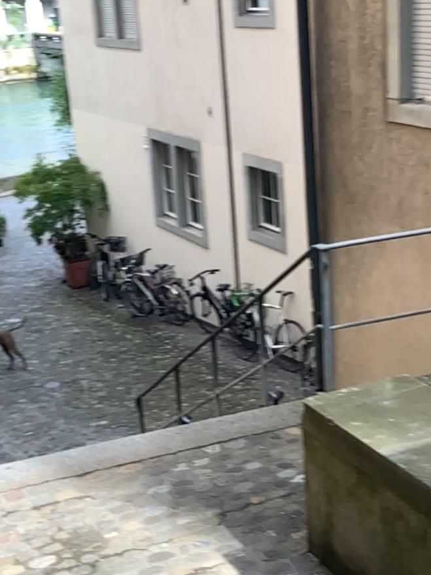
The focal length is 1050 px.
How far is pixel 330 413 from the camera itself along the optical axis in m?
3.86

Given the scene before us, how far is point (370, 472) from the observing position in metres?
3.49

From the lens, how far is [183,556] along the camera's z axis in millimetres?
4209

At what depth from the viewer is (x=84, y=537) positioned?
14.5ft
